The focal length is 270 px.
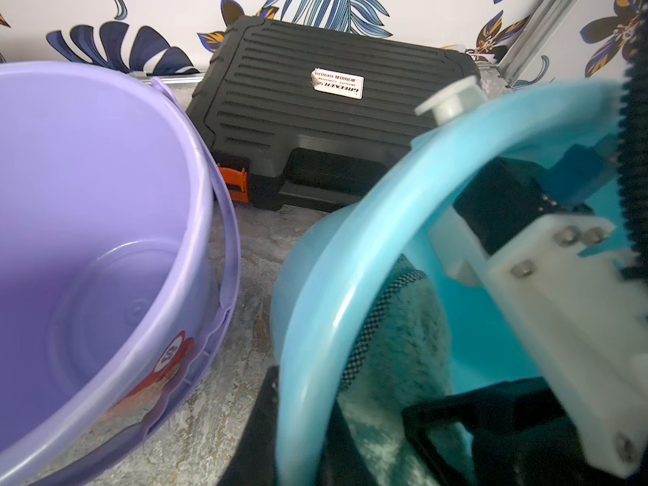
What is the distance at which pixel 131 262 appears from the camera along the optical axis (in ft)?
0.884

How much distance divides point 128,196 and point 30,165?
0.216 feet

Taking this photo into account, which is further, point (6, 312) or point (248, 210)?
point (248, 210)

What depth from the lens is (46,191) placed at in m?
0.195

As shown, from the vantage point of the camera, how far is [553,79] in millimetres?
518

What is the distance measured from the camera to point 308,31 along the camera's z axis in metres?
0.371

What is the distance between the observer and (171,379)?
17.2 centimetres

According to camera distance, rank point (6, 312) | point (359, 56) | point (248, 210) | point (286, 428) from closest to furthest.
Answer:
point (286, 428), point (6, 312), point (248, 210), point (359, 56)

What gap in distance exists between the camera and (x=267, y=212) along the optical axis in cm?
32.9

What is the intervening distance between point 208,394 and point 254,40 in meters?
0.393

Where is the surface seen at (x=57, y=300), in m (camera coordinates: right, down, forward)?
(-0.254, 0.051, 0.238)

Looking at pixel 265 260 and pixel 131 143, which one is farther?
pixel 265 260

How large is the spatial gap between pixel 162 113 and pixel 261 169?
5.08 inches

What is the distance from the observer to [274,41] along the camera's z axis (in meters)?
0.349

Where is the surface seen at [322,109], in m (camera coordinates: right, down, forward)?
(-0.003, -0.145, 0.309)

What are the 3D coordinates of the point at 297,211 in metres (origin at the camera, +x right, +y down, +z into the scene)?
(-0.035, -0.038, 0.336)

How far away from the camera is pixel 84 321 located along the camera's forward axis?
0.795ft

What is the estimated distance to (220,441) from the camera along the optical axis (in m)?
0.229

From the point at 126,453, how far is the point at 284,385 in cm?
15.0

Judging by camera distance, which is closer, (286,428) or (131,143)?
(286,428)

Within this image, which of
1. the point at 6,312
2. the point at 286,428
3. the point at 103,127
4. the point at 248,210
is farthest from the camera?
the point at 248,210

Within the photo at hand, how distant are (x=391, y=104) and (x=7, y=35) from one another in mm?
534
